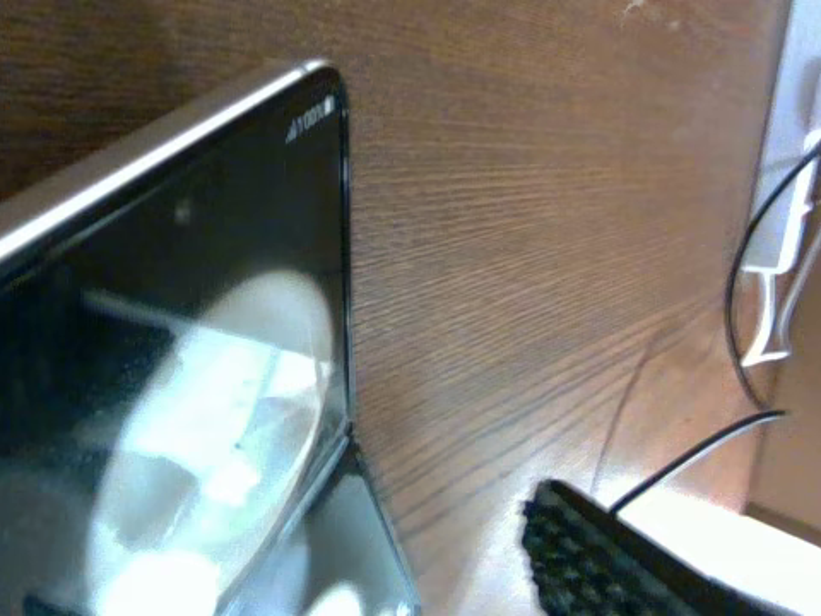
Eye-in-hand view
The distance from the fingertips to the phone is 2 in.
